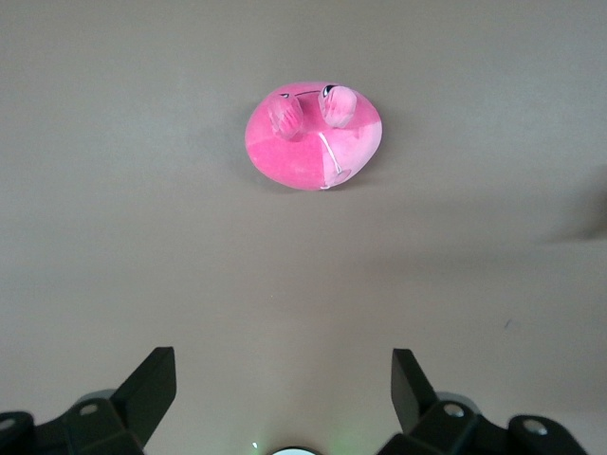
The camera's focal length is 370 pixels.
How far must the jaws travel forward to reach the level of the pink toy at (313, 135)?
Something like 0.307 m.

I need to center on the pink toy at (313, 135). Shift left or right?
Right.

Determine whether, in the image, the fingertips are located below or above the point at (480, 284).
The fingertips appear below the point at (480, 284) in the image.

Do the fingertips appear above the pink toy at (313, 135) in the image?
No.

